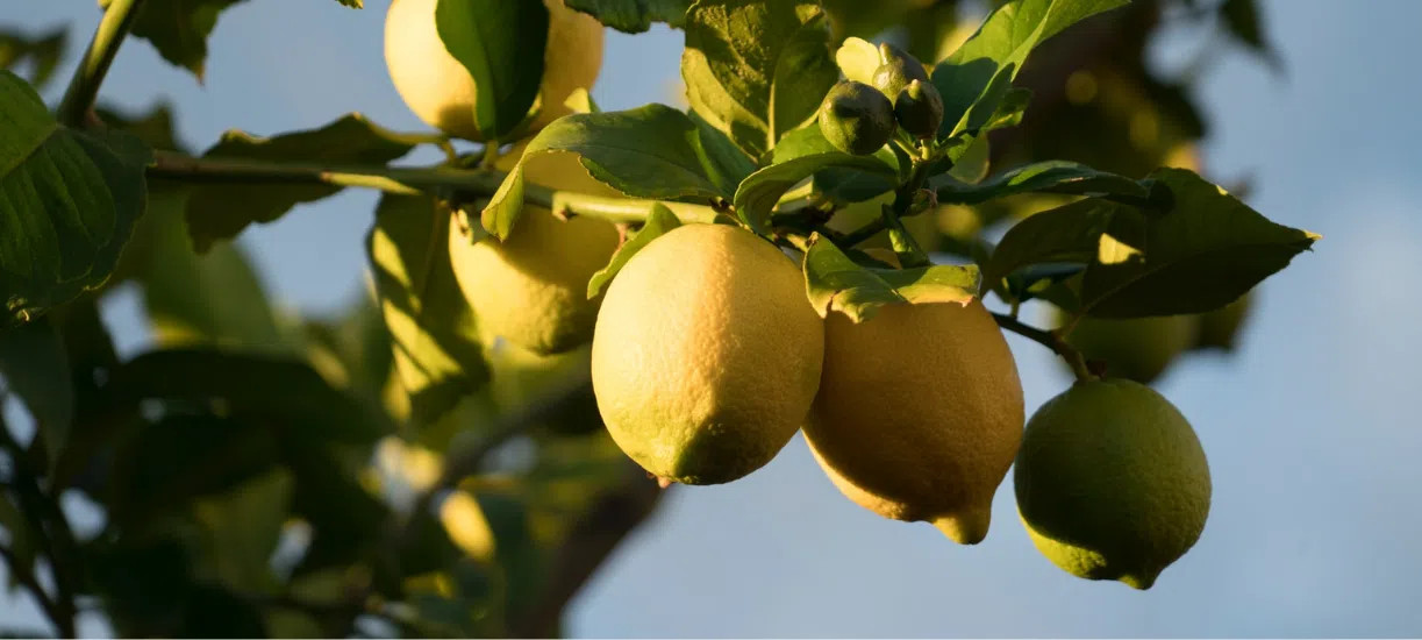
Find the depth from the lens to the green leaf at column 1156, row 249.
In this image, the depth of the green leaf at column 1156, row 249 is roughly 66.5 centimetres.
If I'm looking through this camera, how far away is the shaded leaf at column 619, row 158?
Measured from the camera, the shaded leaf at column 619, row 158 is 61.3 centimetres away.
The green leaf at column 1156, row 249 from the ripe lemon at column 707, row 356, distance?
distance from the green leaf at column 1156, row 249 to the ripe lemon at column 707, row 356 is roughly 17.6 centimetres
